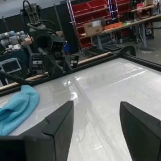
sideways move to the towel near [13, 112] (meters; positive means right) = -0.24
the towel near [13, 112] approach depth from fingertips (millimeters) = 292
